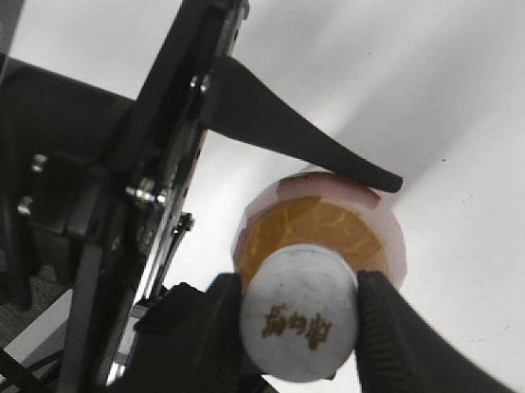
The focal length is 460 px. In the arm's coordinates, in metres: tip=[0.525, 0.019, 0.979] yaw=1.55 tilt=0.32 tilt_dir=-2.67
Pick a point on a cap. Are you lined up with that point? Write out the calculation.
Cap: pixel (298, 323)
Going straight down, the gripper lands at: (301, 306)
Gap right in the picture ≈ 0.001 m
Gap up in the picture ≈ 0.001 m
Picture right, in the arm's axes = (cos(yaw), sin(yaw)) = (cos(1.55), sin(1.55)) = (0.021, 1.000)
Picture up, in the arm's axes = (-sin(yaw), cos(yaw)) = (-1.000, 0.021)
Move = gap right × picture right + gap up × picture up = 0.001 × (0.021, 1.000) + 0.001 × (-1.000, 0.021) = (-0.001, 0.001) m
New position = tip + move = (0.525, 0.019) + (-0.001, 0.001) = (0.524, 0.020) m
Length of the move = √((-0.001)² + 0.001²) = 0.001 m
Lined up (within 0.02 m)? 0.001 < 0.02, so yes
